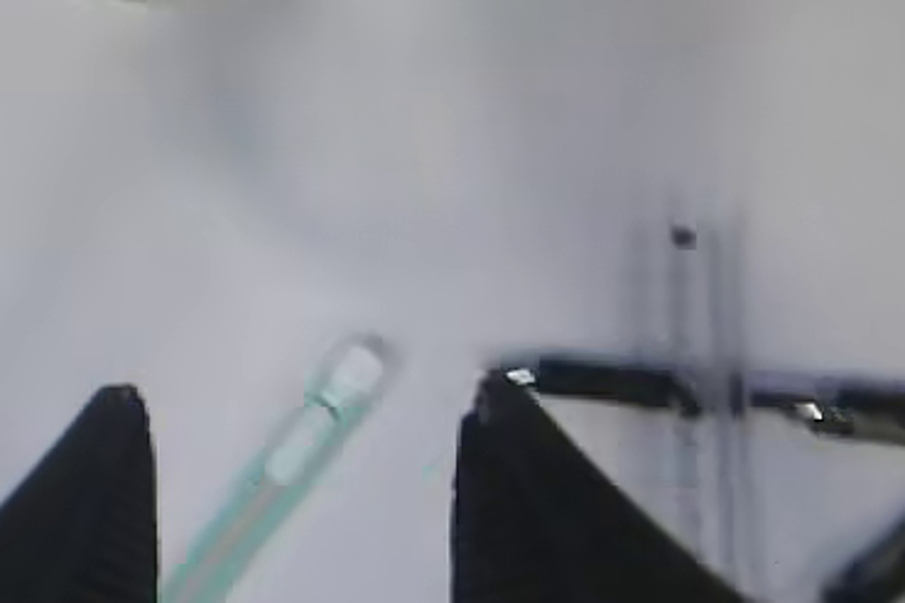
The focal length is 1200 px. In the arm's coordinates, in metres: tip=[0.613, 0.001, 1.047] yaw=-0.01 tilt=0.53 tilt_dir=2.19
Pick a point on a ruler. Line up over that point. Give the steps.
Ruler: pixel (697, 359)
Where the gripper would land: (558, 244)
Offset right in the picture ≈ 0.040 m
Offset up in the picture ≈ -0.033 m
Picture right, in the arm's axes = (cos(yaw), sin(yaw)) = (cos(-0.01), sin(-0.01)) = (1.000, -0.010)
Picture up, in the arm's axes = (-sin(yaw), cos(yaw)) = (0.010, 1.000)
Move = offset right × picture right + offset up × picture up = 0.040 × (1.000, -0.010) + (-0.033) × (0.010, 1.000) = (0.040, -0.033) m
Goal = tip + move = (0.613, 0.001) + (0.040, -0.033) = (0.653, -0.032) m
Length of the move = √(0.040² + (-0.033)²) = 0.052 m
Lined up before the move (within 0.02 m)? 0.052 ≥ 0.02, so no
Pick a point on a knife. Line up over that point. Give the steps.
Knife: pixel (253, 530)
Where the gripper would land: (558, 244)
Offset right in the picture ≈ -0.095 m
Offset up in the picture ≈ -0.093 m
Picture right, in the arm's axes = (cos(yaw), sin(yaw)) = (cos(-0.01), sin(-0.01)) = (1.000, -0.010)
Picture up, in the arm's axes = (-sin(yaw), cos(yaw)) = (0.010, 1.000)
Move = offset right × picture right + offset up × picture up = -0.095 × (1.000, -0.010) + (-0.093) × (0.010, 1.000) = (-0.096, -0.092) m
Goal = tip + move = (0.613, 0.001) + (-0.096, -0.092) = (0.517, -0.091) m
Length of the move = √((-0.096)² + (-0.092)²) = 0.133 m
Lined up before the move (within 0.02 m)? 0.133 ≥ 0.02, so no
